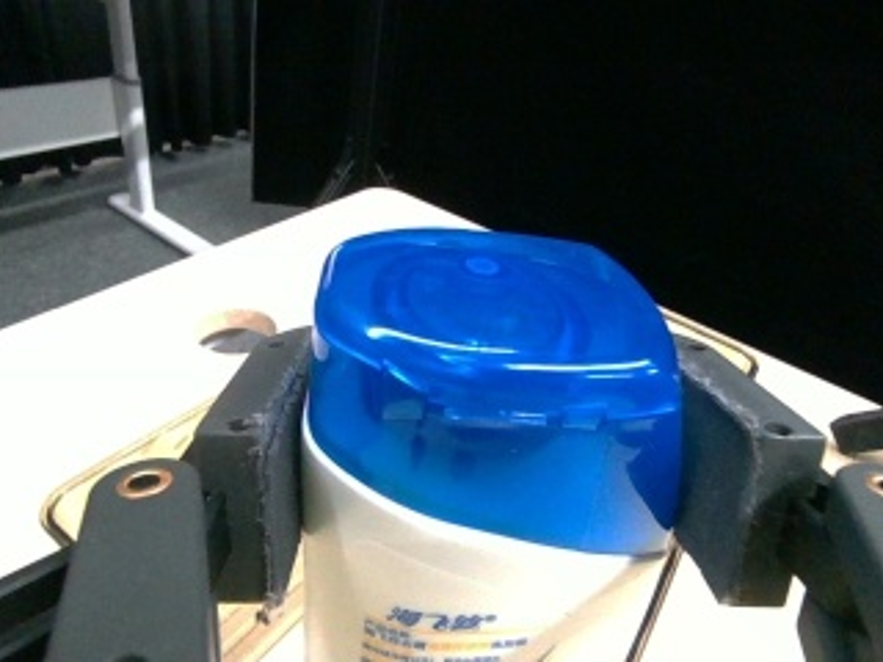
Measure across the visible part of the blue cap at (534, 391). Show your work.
Actual size ≈ 4.7 cm
Endpoints: (313, 376), (679, 401)
Size in the image = √((679 - 313)² + (401 - 376)²) = 367 px
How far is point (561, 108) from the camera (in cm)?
114.0
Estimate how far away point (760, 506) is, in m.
0.072
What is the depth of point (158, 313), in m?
0.363
